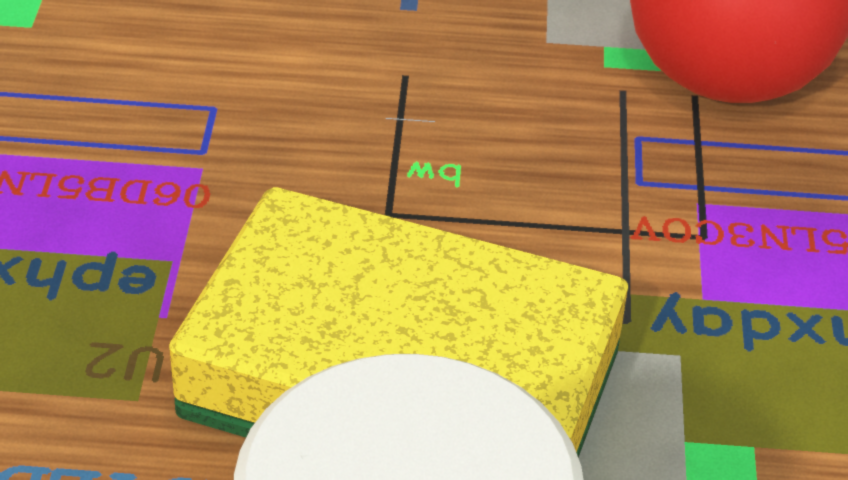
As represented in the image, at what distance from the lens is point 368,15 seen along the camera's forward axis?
0.597 m

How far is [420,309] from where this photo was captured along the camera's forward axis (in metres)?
0.460

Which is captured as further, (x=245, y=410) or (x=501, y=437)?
(x=245, y=410)

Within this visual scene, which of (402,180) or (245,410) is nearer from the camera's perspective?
(245,410)

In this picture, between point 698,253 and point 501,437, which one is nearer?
point 501,437

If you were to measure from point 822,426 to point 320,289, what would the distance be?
0.136 metres

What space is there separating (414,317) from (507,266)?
0.031 metres

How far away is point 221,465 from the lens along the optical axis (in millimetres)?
455

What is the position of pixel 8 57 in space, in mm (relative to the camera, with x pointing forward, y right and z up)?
(574, -132, 58)

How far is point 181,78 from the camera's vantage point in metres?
0.569

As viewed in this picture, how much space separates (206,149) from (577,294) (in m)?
0.138

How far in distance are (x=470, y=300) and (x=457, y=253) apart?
0.058ft

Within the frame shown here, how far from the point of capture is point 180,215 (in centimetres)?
52.3

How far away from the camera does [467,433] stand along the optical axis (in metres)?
0.294

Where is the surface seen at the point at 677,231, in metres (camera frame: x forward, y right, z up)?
(0.525, 0.074, 0.002)

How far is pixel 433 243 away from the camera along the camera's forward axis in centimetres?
47.8

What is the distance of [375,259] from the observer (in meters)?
0.472

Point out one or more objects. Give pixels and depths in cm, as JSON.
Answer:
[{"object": "sponge", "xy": [384, 300], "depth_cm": 46.1}]
